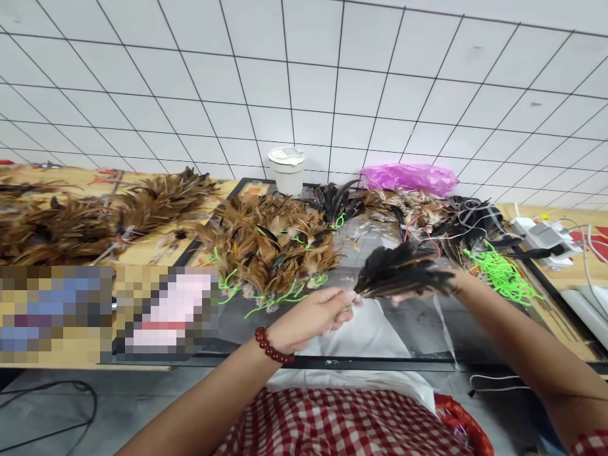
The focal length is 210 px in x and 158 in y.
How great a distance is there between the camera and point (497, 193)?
23.95 inches

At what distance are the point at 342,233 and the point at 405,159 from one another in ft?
1.102

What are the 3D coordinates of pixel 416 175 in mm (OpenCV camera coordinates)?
(326, -202, 553)

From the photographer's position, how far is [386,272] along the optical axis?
0.268 metres

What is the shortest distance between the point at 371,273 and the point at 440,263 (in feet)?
0.897

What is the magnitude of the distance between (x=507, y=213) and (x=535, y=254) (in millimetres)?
279

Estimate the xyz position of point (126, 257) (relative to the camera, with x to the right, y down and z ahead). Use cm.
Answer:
(-36.0, 8.2, 51.0)

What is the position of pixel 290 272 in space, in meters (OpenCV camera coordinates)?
(-0.021, 0.111, 0.401)

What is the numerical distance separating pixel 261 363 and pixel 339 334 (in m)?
0.299

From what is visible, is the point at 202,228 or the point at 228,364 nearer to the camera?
the point at 228,364

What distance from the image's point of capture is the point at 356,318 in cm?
46.4

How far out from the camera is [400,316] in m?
1.029

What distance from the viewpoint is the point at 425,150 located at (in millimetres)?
519

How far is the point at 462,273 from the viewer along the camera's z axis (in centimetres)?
27.4

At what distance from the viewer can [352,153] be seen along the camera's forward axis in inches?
22.52

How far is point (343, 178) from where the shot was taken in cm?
63.7

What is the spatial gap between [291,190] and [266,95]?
11.13 inches

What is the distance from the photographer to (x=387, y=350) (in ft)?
1.378

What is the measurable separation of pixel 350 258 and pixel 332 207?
0.595ft
